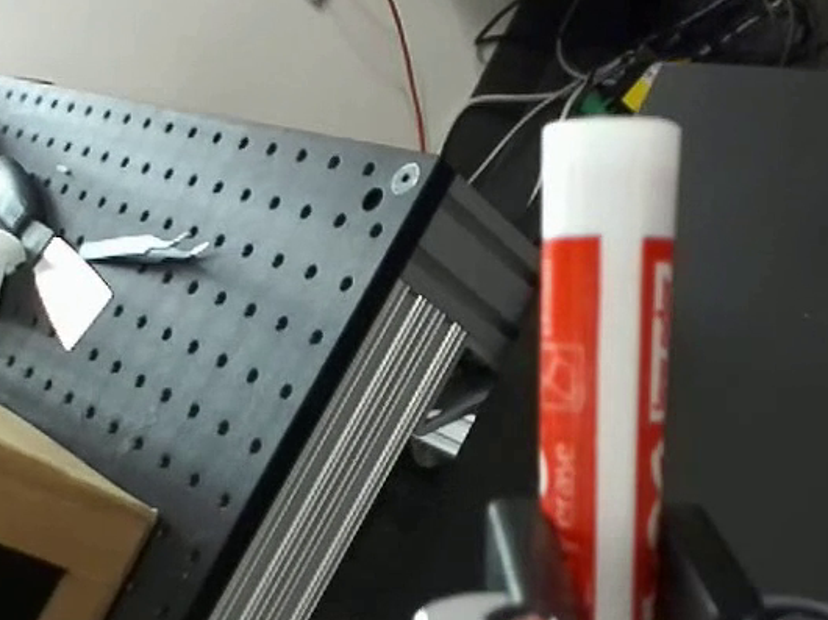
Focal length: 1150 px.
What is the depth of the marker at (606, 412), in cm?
14.7
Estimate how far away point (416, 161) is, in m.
0.463
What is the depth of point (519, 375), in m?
0.499
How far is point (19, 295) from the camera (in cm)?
61.3
